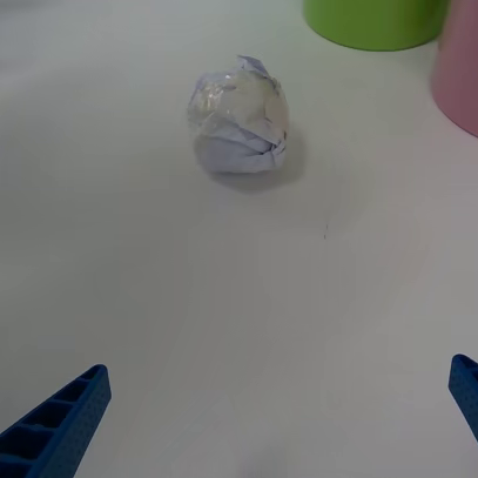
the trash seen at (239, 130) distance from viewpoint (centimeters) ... 30.0
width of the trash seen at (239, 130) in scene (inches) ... 2.7
